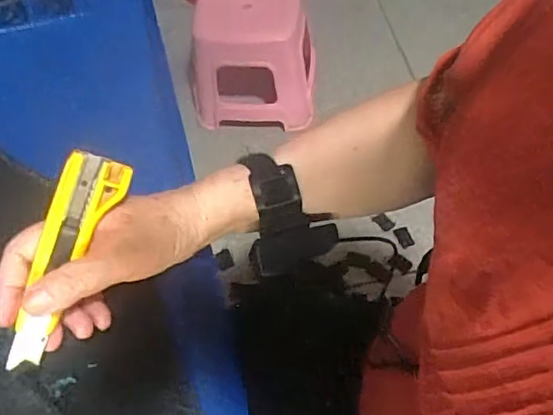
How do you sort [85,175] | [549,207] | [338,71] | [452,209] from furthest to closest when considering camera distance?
[338,71] > [85,175] > [452,209] > [549,207]

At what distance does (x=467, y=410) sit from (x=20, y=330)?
0.292m

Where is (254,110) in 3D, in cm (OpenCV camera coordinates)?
(-5.3, -24.1, 142.1)

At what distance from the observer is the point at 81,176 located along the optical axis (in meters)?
0.381

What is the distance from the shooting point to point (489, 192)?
0.860ft

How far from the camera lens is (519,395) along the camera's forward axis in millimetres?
244

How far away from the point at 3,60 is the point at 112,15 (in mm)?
131

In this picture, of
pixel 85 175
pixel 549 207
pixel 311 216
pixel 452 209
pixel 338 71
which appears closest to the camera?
pixel 549 207

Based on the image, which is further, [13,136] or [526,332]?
[13,136]

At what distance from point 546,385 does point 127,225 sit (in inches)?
10.94

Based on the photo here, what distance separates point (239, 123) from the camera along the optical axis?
1.456 m

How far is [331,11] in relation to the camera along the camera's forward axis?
1.563m

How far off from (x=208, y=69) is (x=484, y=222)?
116.0 cm

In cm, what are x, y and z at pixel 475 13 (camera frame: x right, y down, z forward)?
(66.3, -64.7, 183.7)

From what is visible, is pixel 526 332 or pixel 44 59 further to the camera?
pixel 44 59

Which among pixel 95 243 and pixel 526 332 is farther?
pixel 95 243

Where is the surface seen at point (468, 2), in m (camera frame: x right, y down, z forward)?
(0.646, -0.687, 1.851)

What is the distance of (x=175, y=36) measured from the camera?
5.735ft

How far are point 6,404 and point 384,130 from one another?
1.085 ft

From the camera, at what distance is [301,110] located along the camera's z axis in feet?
4.763

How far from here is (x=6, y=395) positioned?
40.1cm

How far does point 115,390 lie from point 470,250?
0.908 feet

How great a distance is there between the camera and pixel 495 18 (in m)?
0.321
